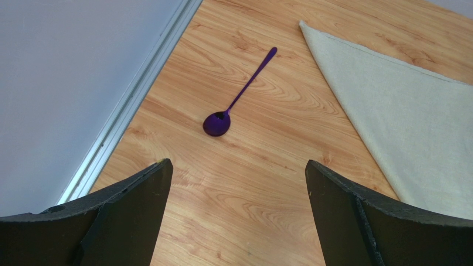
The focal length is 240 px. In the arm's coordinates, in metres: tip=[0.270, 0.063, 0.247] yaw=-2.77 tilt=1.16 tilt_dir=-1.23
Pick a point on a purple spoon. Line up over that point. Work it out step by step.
Purple spoon: pixel (215, 126)
Going straight down, the gripper lands at: (228, 190)
Gap right in the picture ≈ -0.023 m
Gap up in the picture ≈ 0.096 m
Picture right, in the arm's axes = (cos(yaw), sin(yaw)) = (cos(-2.77), sin(-2.77)) = (-0.932, -0.363)
Picture up, in the arm's axes = (-sin(yaw), cos(yaw)) = (0.363, -0.932)
Move = gap right × picture right + gap up × picture up = -0.023 × (-0.932, -0.363) + 0.096 × (0.363, -0.932) = (0.056, -0.081) m
Goal = tip + move = (0.270, 0.063) + (0.056, -0.081) = (0.326, -0.018) m
Length of the move = √(0.056² + (-0.081)²) = 0.098 m
Lined up already (within 0.02 m)? 0.098 ≥ 0.02, so no
